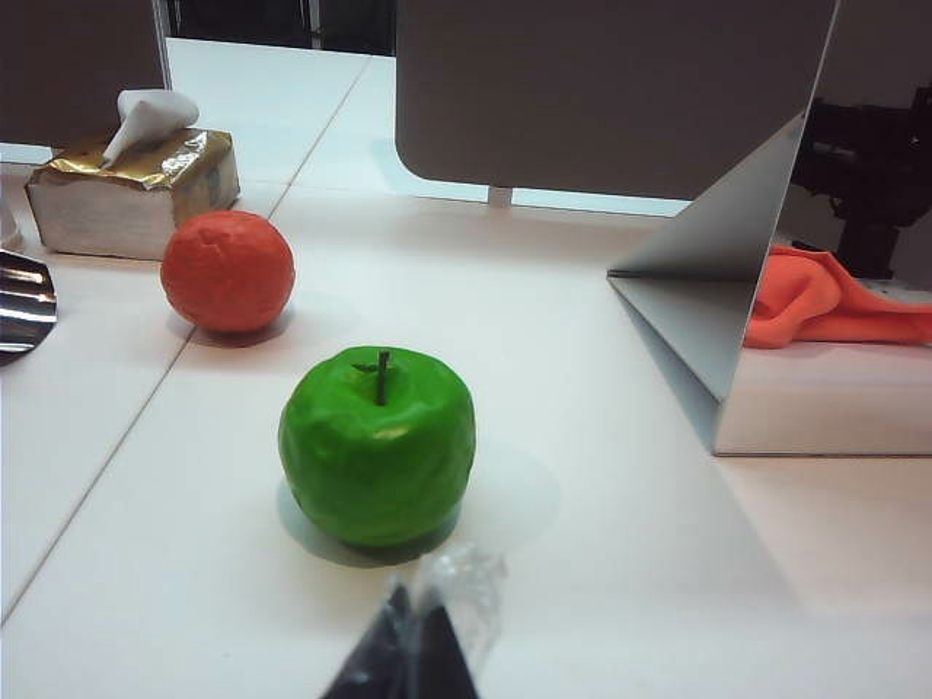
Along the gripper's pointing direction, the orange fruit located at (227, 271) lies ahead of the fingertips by 27 cm.
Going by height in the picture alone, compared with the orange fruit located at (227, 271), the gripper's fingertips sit lower.
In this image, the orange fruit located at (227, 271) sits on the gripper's left.
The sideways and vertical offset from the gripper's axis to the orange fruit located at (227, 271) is 13 cm to the left and 6 cm down.
